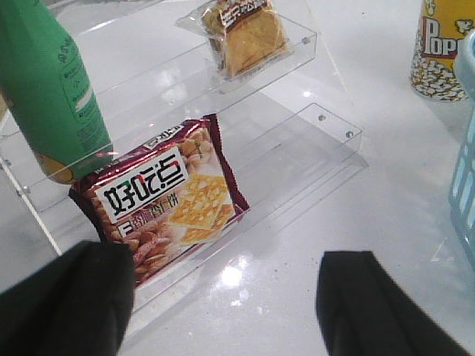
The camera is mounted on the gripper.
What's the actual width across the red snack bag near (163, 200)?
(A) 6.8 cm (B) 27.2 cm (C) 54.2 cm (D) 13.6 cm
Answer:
(D) 13.6 cm
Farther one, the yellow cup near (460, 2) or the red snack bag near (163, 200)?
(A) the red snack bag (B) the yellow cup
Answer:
(B) the yellow cup
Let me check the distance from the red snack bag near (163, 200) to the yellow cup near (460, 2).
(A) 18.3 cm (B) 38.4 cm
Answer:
(B) 38.4 cm
